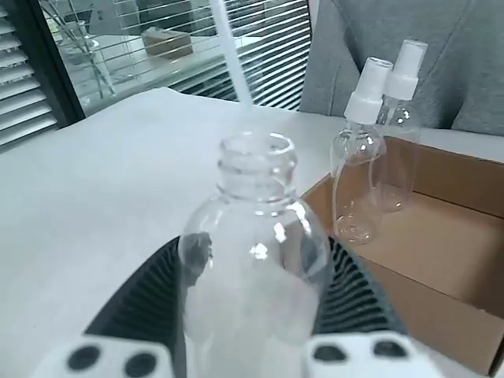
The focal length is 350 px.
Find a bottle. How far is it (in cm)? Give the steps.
Pixel: (254, 248)
Edges: (179, 255), (328, 255)
Apparent span = 328 - 179 = 149 px
Actual span ~ 4.7 cm
Distance from the camera = focal length * actual span / apparent span = 350 * 4.7 / 149 = 11.0 cm
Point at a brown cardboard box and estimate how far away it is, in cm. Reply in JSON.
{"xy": [435, 256], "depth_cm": 28.2}
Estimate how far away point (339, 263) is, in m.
0.109
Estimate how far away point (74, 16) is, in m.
0.675
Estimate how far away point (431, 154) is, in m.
0.321
